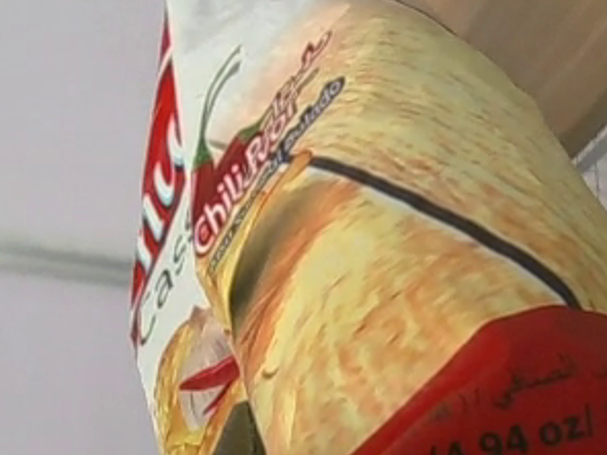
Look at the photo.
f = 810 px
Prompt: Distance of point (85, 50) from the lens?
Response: 65.5 cm.

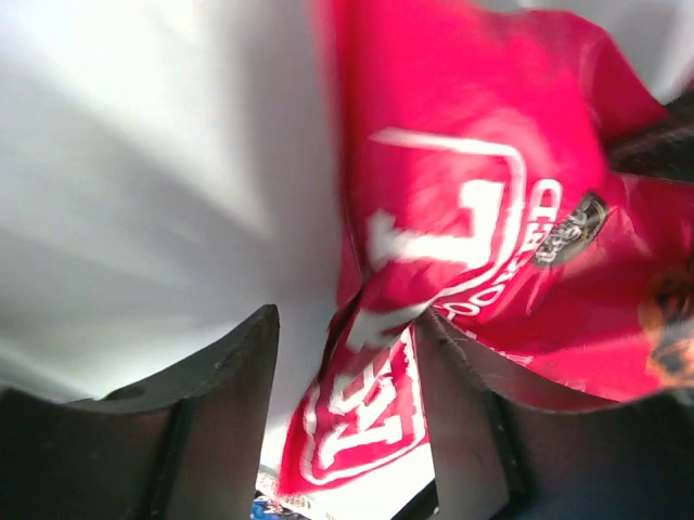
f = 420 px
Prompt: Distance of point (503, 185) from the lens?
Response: 11.3 cm.

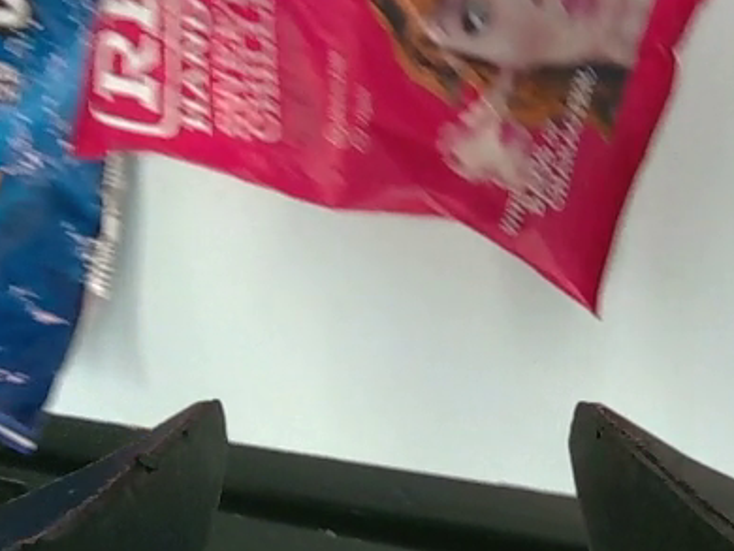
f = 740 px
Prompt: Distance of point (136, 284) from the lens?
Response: 40.0 cm.

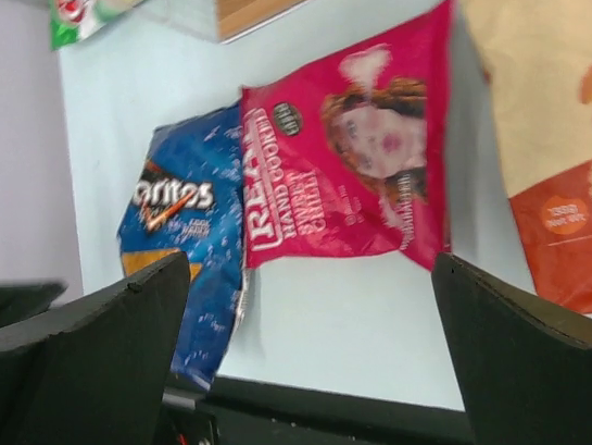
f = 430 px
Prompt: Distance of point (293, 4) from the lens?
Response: 42.8 cm.

